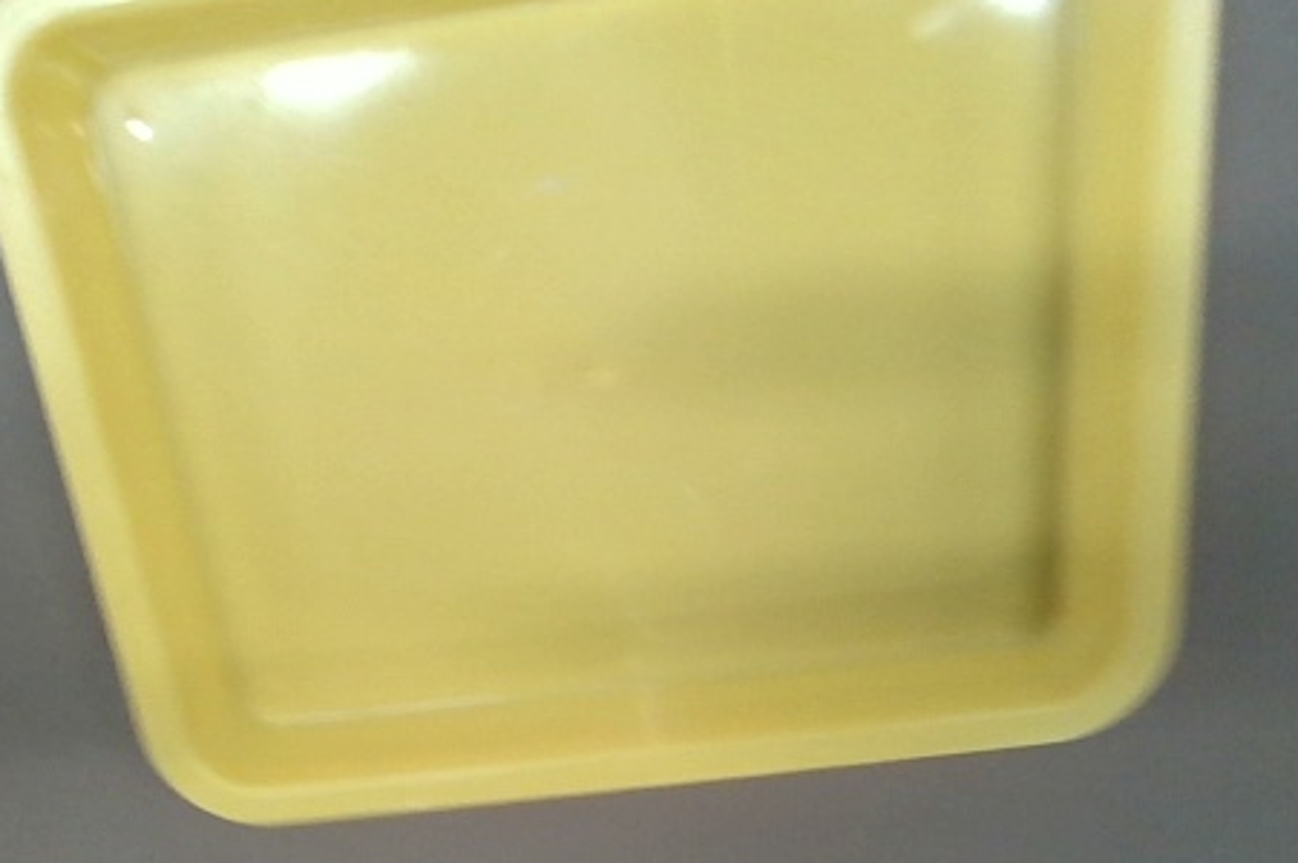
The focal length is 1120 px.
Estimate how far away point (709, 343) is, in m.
0.346
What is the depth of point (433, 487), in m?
0.365
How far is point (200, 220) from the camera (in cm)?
33.8
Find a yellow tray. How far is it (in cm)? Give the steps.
Position in the image: (608, 317)
Endpoints: (44, 392), (1197, 269)
Apparent span = sqrt((1197 - 44)^2 + (392 - 269)^2) = 1160 px
True span ≈ 33.6 cm
Depth = focal length * true span / apparent span = 1120 * 33.6 / 1160 = 32.4 cm
